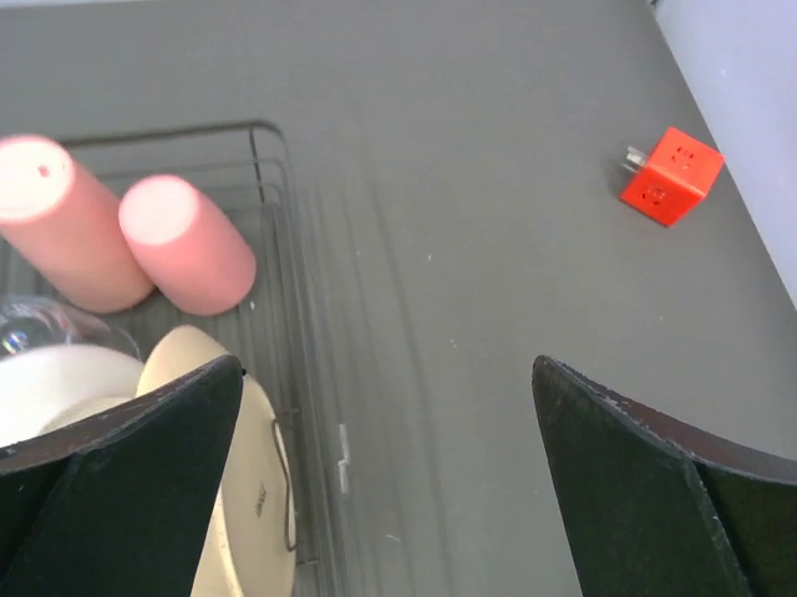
Prompt: Would moving the gripper right in the camera's view bring it closer to the pink cup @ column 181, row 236? Return JSON.
Response: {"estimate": "no"}

Prompt: Which way must the camera pan, right or left, for the pink cup to arrive at the middle of the frame? Return JSON.
Response: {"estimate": "left"}

